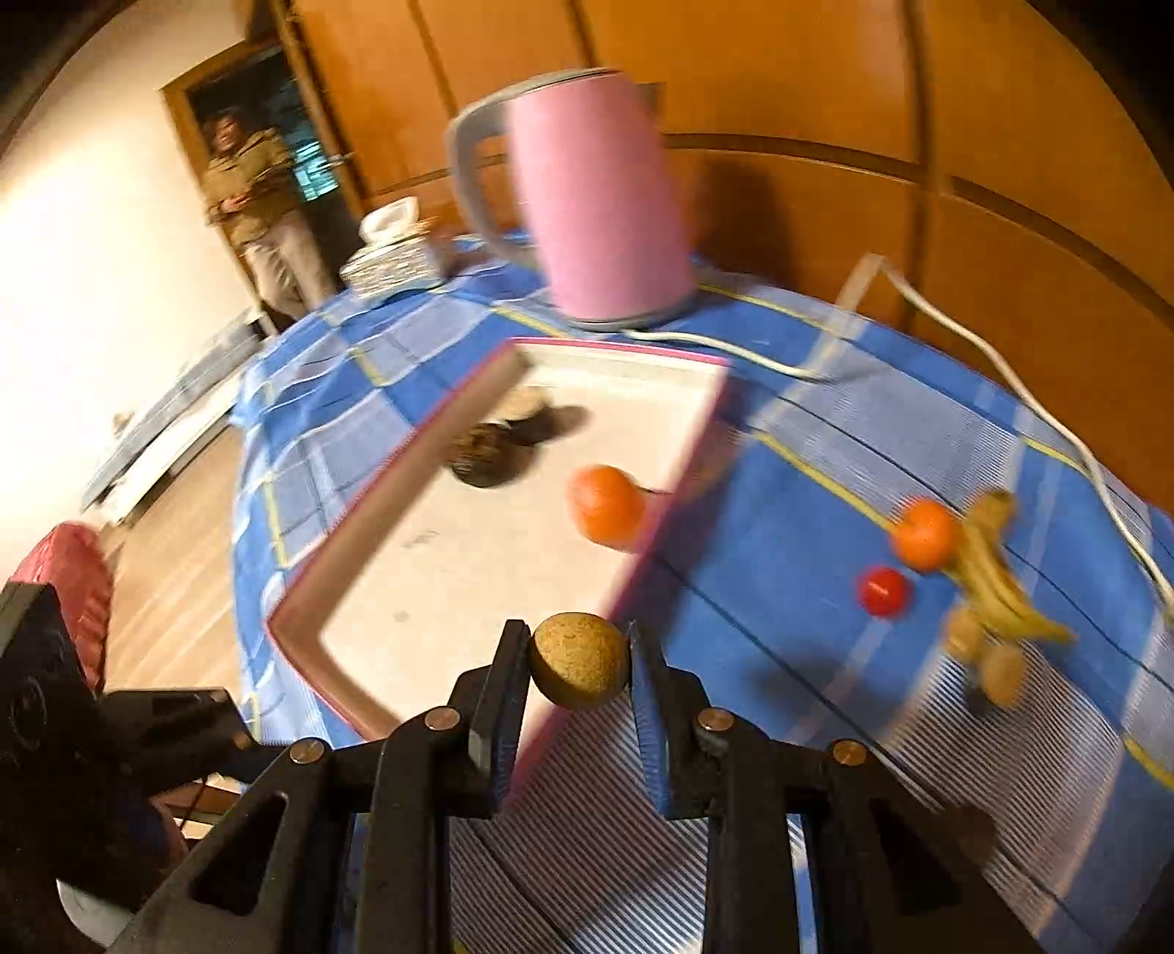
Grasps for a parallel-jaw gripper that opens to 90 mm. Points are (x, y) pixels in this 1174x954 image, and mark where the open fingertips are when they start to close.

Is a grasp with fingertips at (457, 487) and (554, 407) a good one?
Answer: Yes

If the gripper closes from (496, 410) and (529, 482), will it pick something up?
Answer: Yes

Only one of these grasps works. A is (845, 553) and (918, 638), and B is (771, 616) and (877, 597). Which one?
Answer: A

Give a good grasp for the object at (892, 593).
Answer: [[847, 569], [910, 628]]

